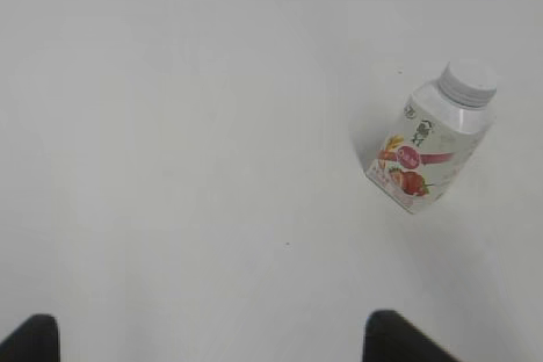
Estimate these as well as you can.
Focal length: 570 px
From the wrist camera's view, which side of the bottle @ column 446, row 118 faces toward the gripper: left or right?
left
The bottle @ column 446, row 118 would vanish from the frame earliest under a pan in which direction, right or left?
left
Scanning this image right to left, as in Arabic, would you reach the white cap @ column 469, row 82 after or before the centre?
before
Suppose the white cap @ column 469, row 82 moved straight down the image without any sideways drift. Would it end up in the right half of the frame?
yes
